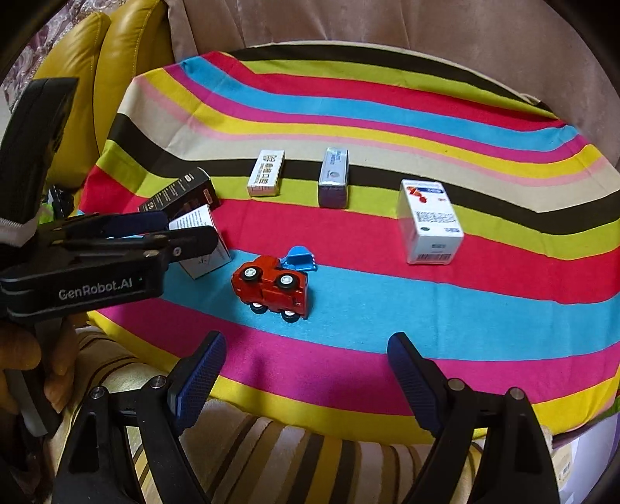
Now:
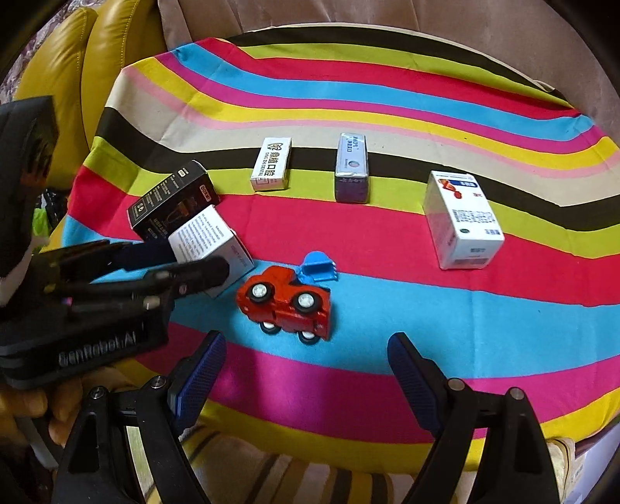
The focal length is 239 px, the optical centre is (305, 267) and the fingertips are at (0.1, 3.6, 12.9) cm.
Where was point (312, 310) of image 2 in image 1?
[291, 288]
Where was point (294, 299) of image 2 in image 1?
[277, 279]
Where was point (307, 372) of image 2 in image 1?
[287, 345]
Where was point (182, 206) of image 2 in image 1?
[187, 206]
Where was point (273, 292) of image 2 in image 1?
[261, 273]
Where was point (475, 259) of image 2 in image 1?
[438, 255]
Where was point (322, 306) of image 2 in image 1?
[299, 284]
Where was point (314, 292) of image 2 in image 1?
[293, 274]
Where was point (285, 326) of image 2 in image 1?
[270, 305]
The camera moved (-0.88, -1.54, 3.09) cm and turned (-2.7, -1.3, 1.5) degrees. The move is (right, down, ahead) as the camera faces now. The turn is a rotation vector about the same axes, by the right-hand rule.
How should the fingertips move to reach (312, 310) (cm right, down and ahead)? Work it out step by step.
Same point in image 1: (291, 288)
Lens distortion: small
Without the rotation = (291, 288) rotated by (2.7, 1.3, -1.5) degrees = (297, 277)
Disparity in y = 277 - 310 = -33 px
Pixels from centre = 277 - 267 = 10 px
Depth = (focal length * move down - pixels from centre * move ahead) / disparity = (239 * (-1.54) - 10 * 3.09) / (-33) = (-368.06 - 30.9) / (-33) = -398.96 / (-33) = 12.1 cm
Right of the camera = (x - centre x) * depth / focal length = (312 - 305) * 12.1 / 239 = 0.4 cm
Down from the camera = (y - centre y) * depth / focal length = (310 - 267) * 12.1 / 239 = 2.2 cm
Offset = (right, down, depth) - fingertips = (0.4, 2.2, 12.1) - (0.1, 3.6, 12.9) = (0.3, -1.4, -0.8) cm
Between the fingers? maybe
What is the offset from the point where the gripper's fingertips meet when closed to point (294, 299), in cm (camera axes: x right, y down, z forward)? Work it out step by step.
Same point in image 1: (277, 279)
Lens distortion: small
Without the rotation = (277, 279) rotated by (2.7, 1.3, -1.5) degrees = (283, 268)
Disparity in y = 268 - 299 = -31 px
Pixels from centre = 268 - 267 = 1 px
Depth = (focal length * move down - pixels from centre * move ahead) / disparity = (239 * (-1.54) - 1 * 3.09) / (-31) = (-368.06 - 3.09) / (-31) = -371.15 / (-31) = 12.0 cm
Right of the camera = (x - centre x) * depth / focal length = (294 - 305) * 12.0 / 239 = -0.6 cm
Down from the camera = (y - centre y) * depth / focal length = (299 - 267) * 12.0 / 239 = 1.6 cm
Offset = (right, down, depth) - fingertips = (-0.6, 1.6, 12.0) - (0.1, 3.6, 12.9) = (-0.7, -2.0, -0.9) cm
Between the fingers? no
